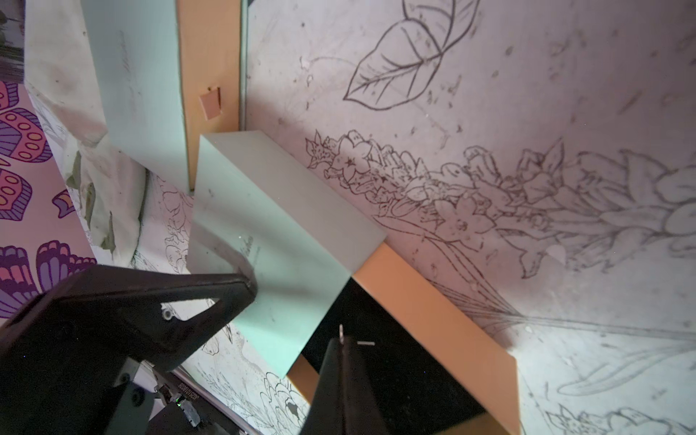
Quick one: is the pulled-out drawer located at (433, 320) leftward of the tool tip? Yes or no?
no
